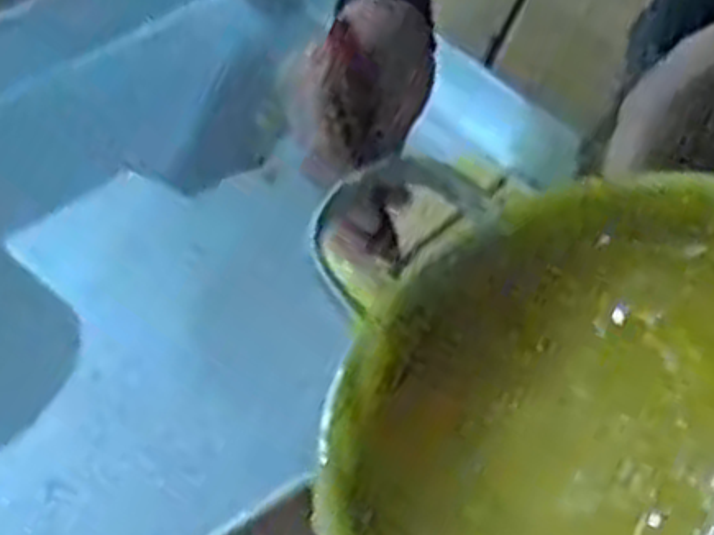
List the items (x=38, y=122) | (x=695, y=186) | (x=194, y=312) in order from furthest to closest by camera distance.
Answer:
(x=38, y=122) → (x=194, y=312) → (x=695, y=186)

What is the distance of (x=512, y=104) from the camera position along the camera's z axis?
79.7cm

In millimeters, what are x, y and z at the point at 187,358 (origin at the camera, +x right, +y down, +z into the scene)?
(-98, 53, 743)

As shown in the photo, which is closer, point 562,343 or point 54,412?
point 562,343

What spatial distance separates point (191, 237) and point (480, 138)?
0.649 ft

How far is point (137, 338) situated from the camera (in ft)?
2.444

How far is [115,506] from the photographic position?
0.662m

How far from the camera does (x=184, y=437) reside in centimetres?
70.0

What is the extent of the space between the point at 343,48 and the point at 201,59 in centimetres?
25.0

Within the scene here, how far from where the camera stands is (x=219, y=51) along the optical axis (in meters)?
0.848

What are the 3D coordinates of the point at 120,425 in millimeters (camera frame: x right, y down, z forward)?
(-130, 87, 707)

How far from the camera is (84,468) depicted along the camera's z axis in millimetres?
683

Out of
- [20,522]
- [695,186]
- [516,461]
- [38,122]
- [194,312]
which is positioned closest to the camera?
[516,461]

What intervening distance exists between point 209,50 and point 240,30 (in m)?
0.028

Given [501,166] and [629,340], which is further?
[501,166]

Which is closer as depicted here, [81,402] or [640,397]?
[640,397]

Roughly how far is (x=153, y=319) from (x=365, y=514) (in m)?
0.320

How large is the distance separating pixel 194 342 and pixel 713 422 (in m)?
0.339

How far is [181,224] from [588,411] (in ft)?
1.190

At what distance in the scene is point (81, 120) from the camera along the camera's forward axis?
853 millimetres

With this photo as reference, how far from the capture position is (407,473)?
48.1cm

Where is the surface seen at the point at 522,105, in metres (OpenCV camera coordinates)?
(0.102, -0.100, 0.792)

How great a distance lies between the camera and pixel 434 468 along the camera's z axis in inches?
19.09
